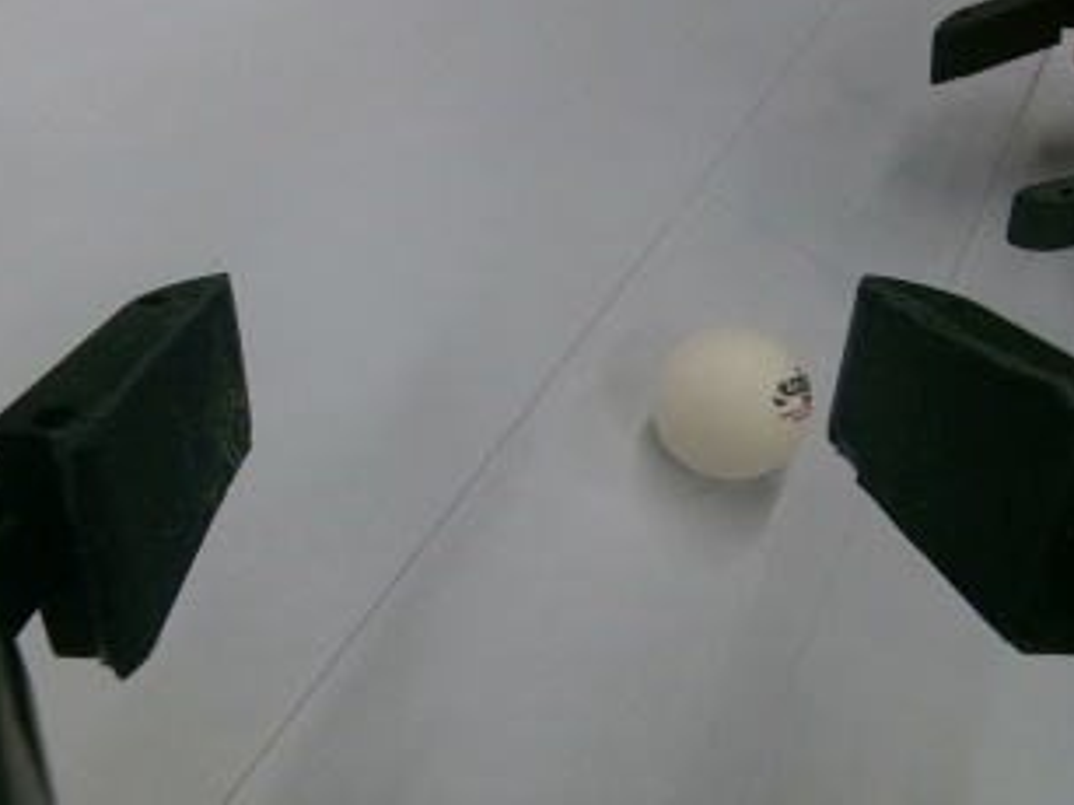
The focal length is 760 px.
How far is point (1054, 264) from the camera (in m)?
0.283
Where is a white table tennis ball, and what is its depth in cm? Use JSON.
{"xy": [732, 400], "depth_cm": 18.2}
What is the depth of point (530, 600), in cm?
18.4
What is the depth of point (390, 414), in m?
0.205
